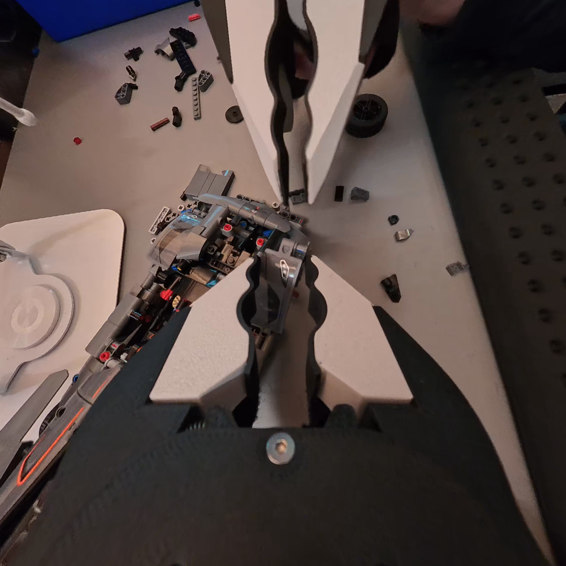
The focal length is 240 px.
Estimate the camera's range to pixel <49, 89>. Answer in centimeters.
33.0 cm
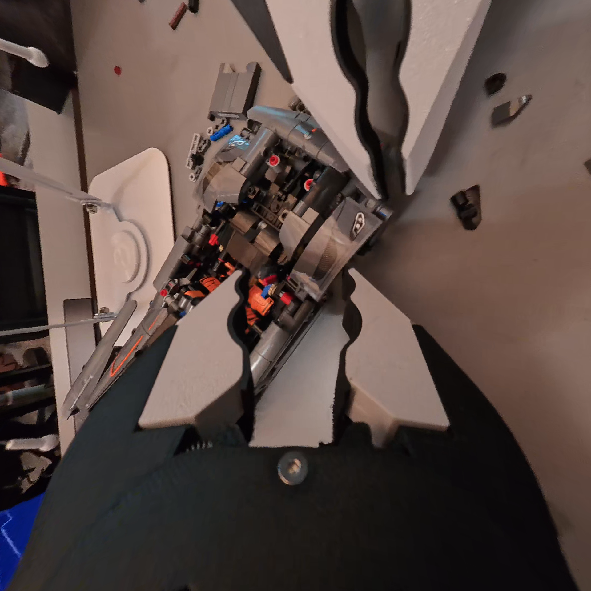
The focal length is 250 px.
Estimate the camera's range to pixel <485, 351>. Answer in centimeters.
14.6 cm
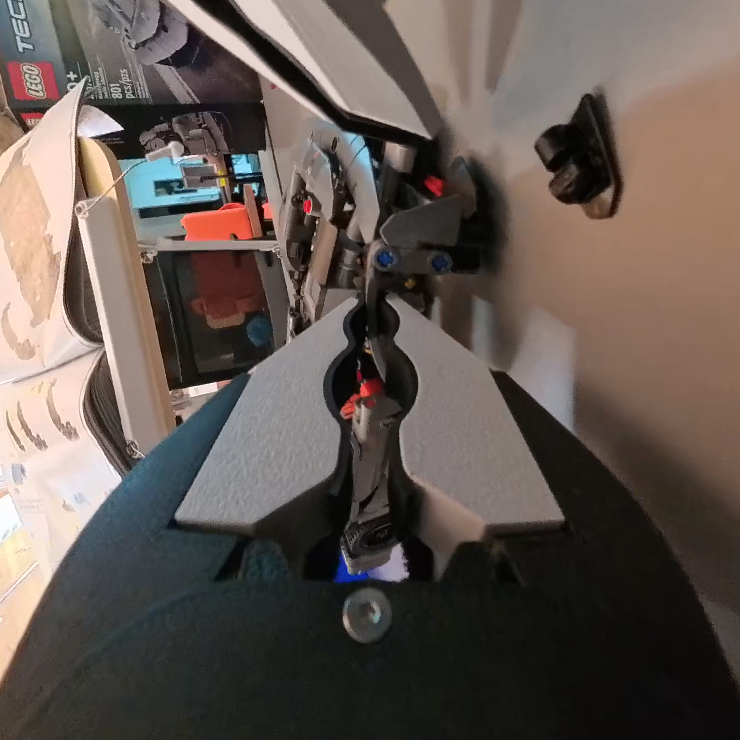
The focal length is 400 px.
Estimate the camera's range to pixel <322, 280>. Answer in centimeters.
14.9 cm
